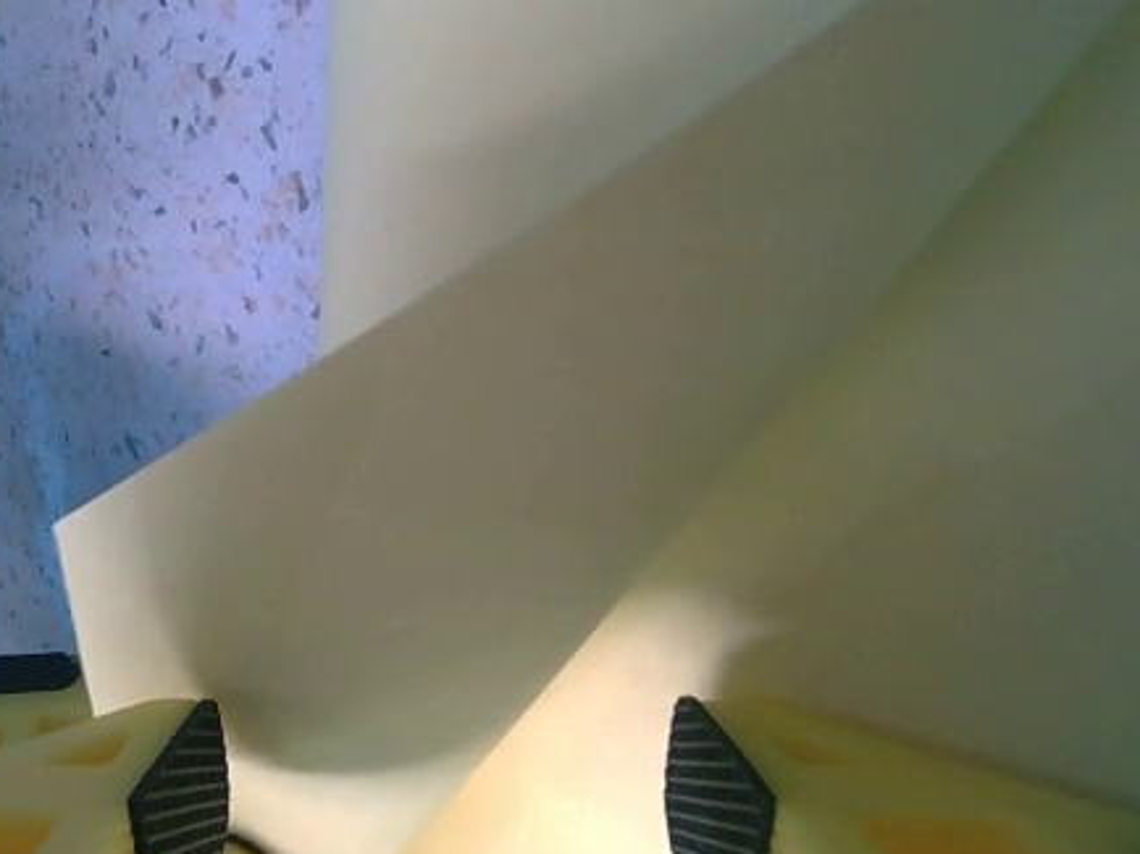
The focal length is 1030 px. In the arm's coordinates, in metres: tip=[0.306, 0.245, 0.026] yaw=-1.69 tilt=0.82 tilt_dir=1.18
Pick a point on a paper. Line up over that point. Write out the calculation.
Paper: pixel (371, 561)
Going straight down, the gripper lands at: (456, 744)
Error right in the image ≈ -0.004 m
Error up in the image ≈ 0.019 m
Image right, in the arm's axes = (cos(yaw), sin(yaw)) = (cos(-1.69), sin(-1.69)) = (-0.119, -0.993)
Image up, in the arm's axes = (-sin(yaw), cos(yaw)) = (0.993, -0.119)
Move = error right × image right + error up × image up = -0.004 × (-0.119, -0.993) + 0.019 × (0.993, -0.119) = (0.019, 0.002) m
New position = tip + move = (0.306, 0.245) + (0.019, 0.002) = (0.325, 0.247) m
Distance to move = √(0.019² + 0.002²) = 0.019 m
Lined up before moving (within 0.02 m)? 0.019 < 0.02, so yes
